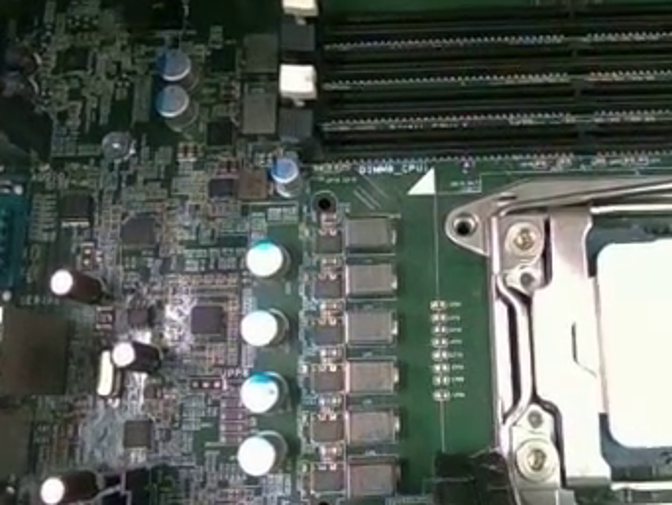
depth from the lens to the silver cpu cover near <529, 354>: 16.5 cm
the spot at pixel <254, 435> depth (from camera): 17.4 cm
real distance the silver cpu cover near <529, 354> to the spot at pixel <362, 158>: 5.9 cm
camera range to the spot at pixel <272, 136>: 18.4 cm
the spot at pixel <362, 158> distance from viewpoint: 18.2 cm
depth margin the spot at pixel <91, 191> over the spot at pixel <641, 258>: 2.8 cm
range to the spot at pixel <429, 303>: 17.5 cm
